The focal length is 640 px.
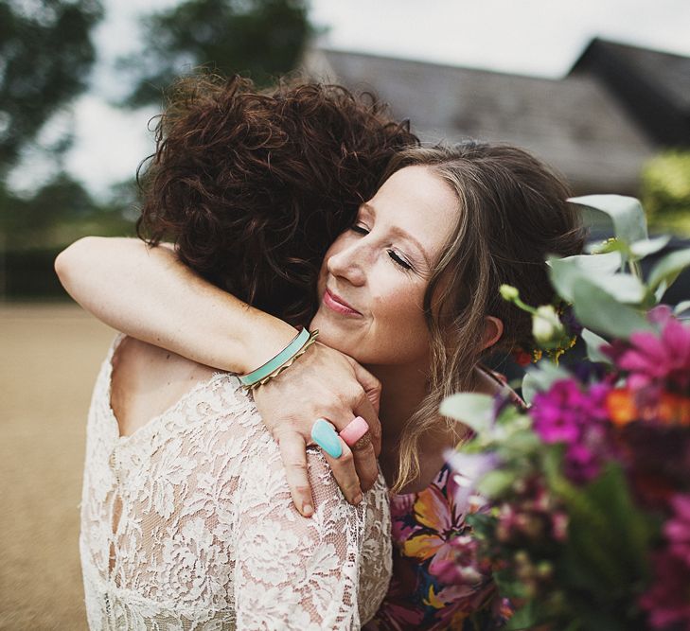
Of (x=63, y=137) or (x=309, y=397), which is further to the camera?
(x=63, y=137)

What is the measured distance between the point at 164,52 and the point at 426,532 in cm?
3270

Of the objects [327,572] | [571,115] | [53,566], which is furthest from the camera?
[571,115]

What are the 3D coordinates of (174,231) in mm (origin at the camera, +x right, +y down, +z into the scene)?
(-535, -265, 2010)

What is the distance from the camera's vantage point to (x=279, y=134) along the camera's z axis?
6.56 feet

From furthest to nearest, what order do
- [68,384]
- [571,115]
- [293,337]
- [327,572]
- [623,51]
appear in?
[623,51] → [571,115] → [68,384] → [293,337] → [327,572]

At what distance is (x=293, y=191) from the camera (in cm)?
207

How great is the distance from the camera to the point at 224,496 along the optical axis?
4.81ft

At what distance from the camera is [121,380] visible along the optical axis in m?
1.90

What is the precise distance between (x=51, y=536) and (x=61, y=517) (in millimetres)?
220

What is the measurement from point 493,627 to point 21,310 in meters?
15.0

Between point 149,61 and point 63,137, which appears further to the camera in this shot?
point 149,61

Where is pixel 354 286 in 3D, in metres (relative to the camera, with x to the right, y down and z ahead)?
(0.03, -0.08, 1.82)

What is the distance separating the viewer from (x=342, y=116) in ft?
7.13

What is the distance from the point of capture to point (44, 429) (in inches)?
195

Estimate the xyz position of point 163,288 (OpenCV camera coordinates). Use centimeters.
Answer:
(-52, -8, 182)

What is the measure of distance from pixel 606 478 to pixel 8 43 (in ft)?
81.3

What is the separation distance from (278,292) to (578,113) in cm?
2091

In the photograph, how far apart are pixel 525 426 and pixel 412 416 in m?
1.16

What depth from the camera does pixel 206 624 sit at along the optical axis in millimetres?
1565

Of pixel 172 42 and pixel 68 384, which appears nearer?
pixel 68 384

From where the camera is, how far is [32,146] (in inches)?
816

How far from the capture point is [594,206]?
1.04 metres
